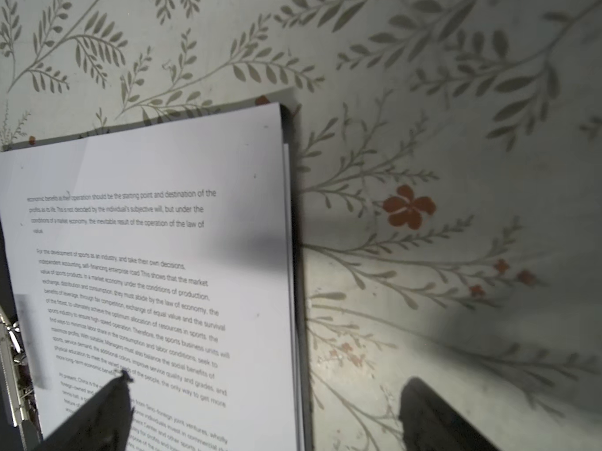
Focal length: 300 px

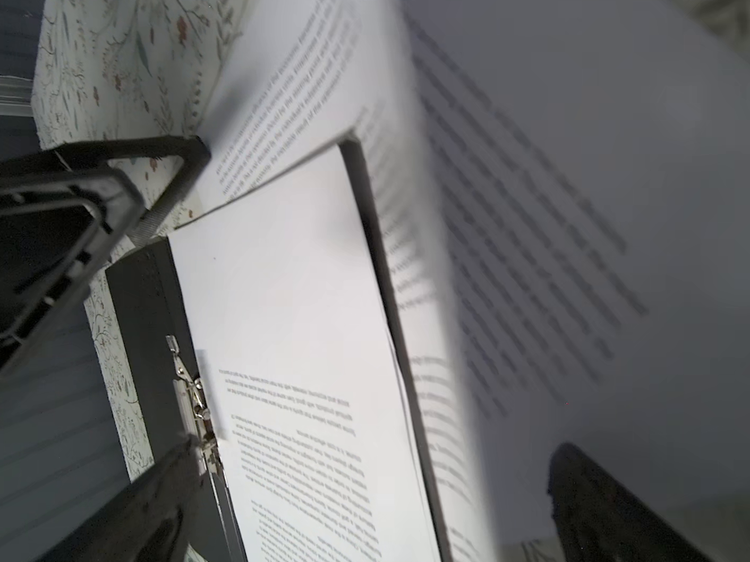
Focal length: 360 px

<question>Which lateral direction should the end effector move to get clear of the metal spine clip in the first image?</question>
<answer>right</answer>
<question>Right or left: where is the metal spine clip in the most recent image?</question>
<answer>left</answer>
